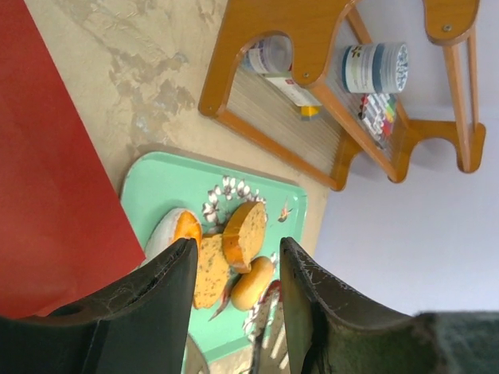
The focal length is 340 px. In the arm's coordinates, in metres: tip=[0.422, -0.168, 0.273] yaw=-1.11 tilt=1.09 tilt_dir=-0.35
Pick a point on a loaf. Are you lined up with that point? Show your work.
Loaf: at (246, 227)
Where the gripper would land, going straight down: (40, 189)
Error right in the picture: about 0.292 m
Error up in the picture: about -0.108 m
Picture right, in the arm's axes = (cos(yaw), sin(yaw)) = (cos(-1.11), sin(-1.11)) = (0.445, -0.896)
Picture up, in the arm's axes = (-sin(yaw), cos(yaw)) = (0.896, 0.445)
Move = error right * picture right + error up * picture up = 0.292 * (0.445, -0.896) + (-0.108) * (0.896, 0.445) = (0.033, -0.310) m
New position = tip + move = (0.422, -0.168) + (0.033, -0.310) = (0.455, -0.478) m
Distance to move = sqrt(0.033^2 + (-0.310)^2) = 0.312 m
Lined up (within 0.02 m)? 0.312 >= 0.02, so no
